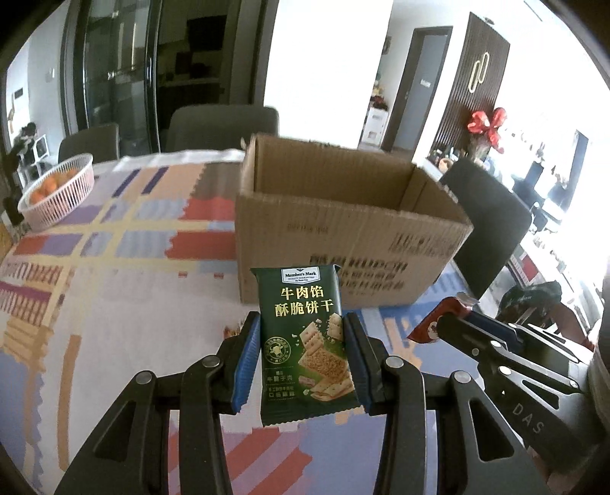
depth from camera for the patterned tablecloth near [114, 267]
The camera is 0.267 metres from the patterned tablecloth near [114, 267].

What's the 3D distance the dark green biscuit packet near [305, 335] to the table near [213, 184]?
Just about 0.426 metres.

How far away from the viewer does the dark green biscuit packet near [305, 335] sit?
Depth: 0.114 metres.

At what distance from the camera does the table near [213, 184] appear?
That's 0.444 metres.

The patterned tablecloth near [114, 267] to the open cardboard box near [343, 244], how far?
That's roughly 0.323 metres.

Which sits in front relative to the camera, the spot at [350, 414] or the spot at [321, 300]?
I'd say the spot at [321, 300].

